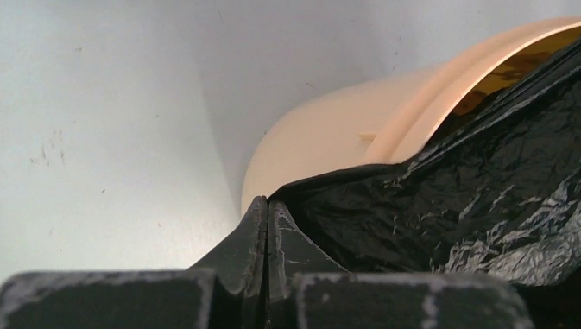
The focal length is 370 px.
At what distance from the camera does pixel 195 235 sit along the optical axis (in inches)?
13.42

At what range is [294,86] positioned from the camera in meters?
0.358

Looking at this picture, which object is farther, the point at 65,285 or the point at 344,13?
the point at 344,13

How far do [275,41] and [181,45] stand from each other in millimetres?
87

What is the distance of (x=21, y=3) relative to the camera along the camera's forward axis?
0.271m

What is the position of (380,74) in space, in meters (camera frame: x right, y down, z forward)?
(0.093, -0.093, 0.390)

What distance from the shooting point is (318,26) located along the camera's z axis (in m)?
0.359

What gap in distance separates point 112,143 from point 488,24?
1.384ft

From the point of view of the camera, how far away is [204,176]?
13.26 inches

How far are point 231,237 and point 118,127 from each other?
249 mm

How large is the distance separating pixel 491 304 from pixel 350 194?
106 millimetres

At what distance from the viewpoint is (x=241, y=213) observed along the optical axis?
352 mm

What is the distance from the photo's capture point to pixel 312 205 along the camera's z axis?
138 mm

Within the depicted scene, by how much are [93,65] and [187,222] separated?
6.15 inches

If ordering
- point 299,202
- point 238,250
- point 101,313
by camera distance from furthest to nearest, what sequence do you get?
1. point 299,202
2. point 238,250
3. point 101,313

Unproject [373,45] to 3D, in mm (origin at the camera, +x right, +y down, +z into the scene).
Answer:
(84, -122, 383)

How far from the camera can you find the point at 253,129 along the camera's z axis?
348 millimetres

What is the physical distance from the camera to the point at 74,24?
0.286 metres

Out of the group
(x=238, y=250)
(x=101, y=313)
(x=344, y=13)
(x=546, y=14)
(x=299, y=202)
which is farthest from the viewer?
(x=546, y=14)

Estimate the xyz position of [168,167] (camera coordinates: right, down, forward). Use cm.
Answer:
(-10.9, 0.3, 32.5)

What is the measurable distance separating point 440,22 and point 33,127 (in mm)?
409

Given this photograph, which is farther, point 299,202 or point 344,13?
point 344,13

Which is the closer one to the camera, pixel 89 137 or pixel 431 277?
pixel 431 277
